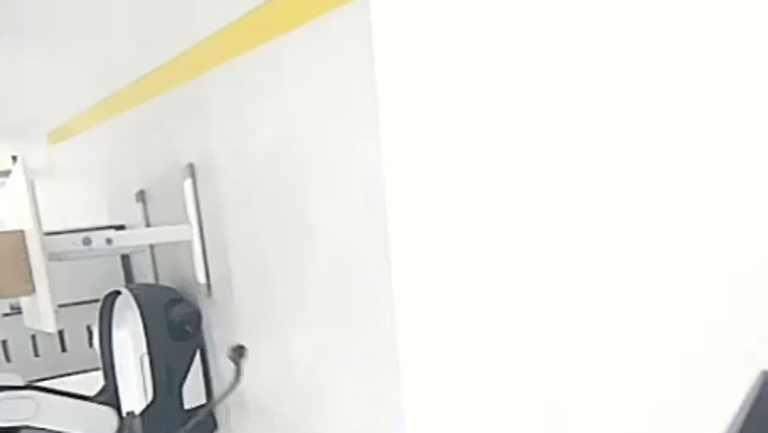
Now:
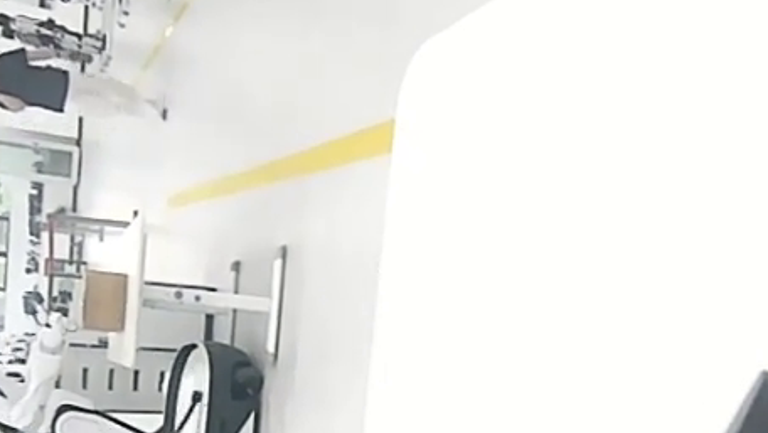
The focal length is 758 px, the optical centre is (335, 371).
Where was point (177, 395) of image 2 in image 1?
[111, 348]
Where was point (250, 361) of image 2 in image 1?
[182, 297]
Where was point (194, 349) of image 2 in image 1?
[118, 296]
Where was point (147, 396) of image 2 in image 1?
[78, 356]
